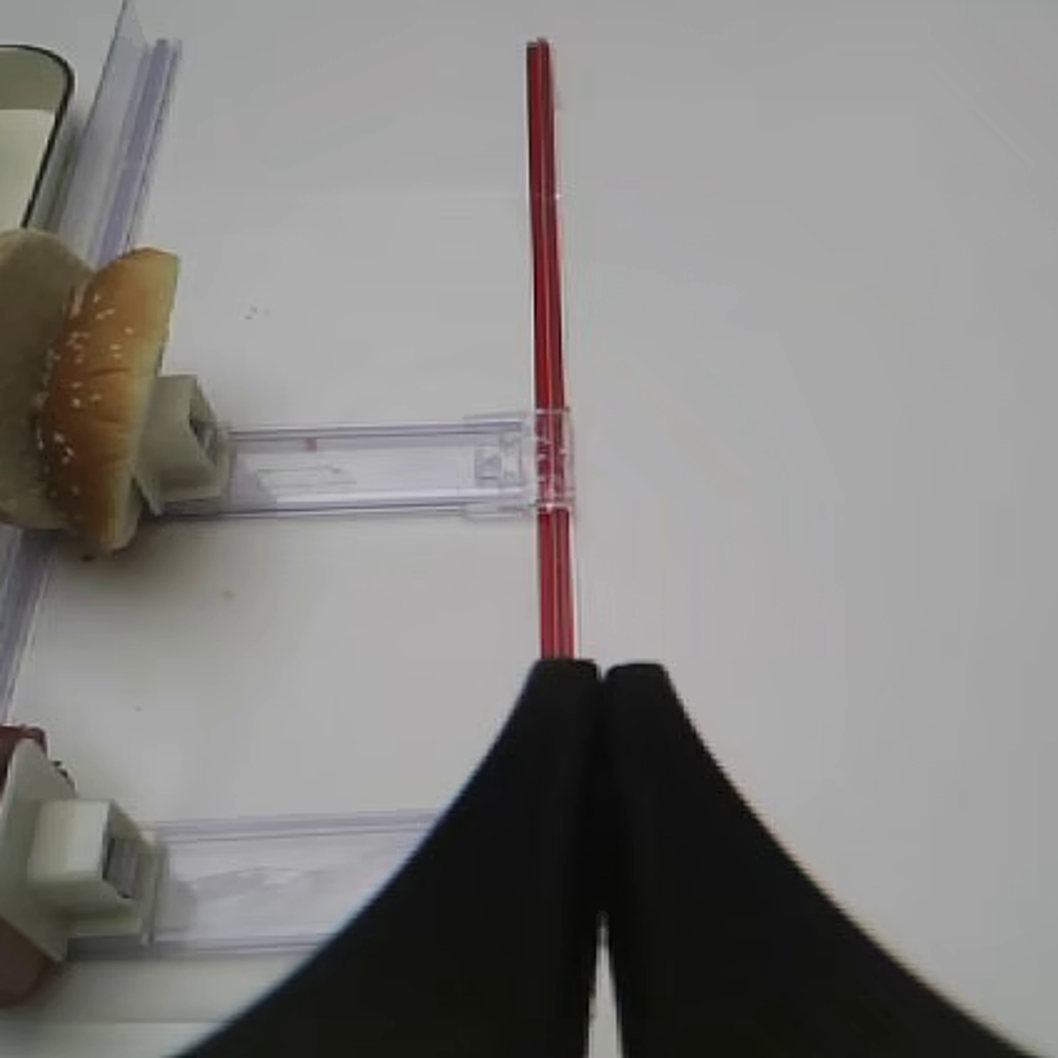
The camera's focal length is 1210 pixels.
The seeded bun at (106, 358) sits, compared with the red strip, to the left in the photo.
For the red strip versus the seeded bun in the camera frame, the vertical direction is down.
